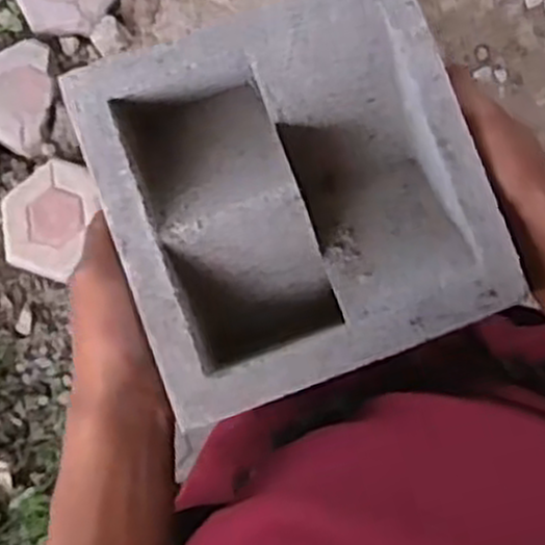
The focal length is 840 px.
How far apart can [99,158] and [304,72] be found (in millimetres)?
121

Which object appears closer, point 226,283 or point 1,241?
point 226,283

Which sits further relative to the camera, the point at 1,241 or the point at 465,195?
the point at 1,241

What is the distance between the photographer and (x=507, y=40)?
1.570m

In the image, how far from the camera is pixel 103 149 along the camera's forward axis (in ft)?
1.456

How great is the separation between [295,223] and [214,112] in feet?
0.301

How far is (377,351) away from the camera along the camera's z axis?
44.1 centimetres

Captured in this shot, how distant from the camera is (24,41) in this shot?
155.2cm

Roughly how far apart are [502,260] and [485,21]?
125.9cm

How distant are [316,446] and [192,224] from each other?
0.132 meters

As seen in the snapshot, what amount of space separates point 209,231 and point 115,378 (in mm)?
89

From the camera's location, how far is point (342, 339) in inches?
17.42

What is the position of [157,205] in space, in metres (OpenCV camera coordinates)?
(-0.063, -0.037, 0.459)

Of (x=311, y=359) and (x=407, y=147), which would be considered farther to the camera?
(x=407, y=147)

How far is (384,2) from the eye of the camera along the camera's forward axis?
443mm

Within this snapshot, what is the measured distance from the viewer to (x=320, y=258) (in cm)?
47.3

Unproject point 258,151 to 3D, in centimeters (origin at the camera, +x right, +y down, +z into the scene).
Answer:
(-0.8, -6.7, 46.2)

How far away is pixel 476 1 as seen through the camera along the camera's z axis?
5.258 ft

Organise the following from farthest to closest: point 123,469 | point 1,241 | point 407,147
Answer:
point 1,241
point 407,147
point 123,469

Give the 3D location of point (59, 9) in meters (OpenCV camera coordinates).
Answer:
(-0.405, -0.501, 1.584)

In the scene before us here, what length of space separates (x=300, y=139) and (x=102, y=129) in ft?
0.373

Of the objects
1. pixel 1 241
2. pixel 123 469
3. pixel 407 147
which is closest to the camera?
pixel 123 469

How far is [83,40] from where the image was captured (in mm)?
1587
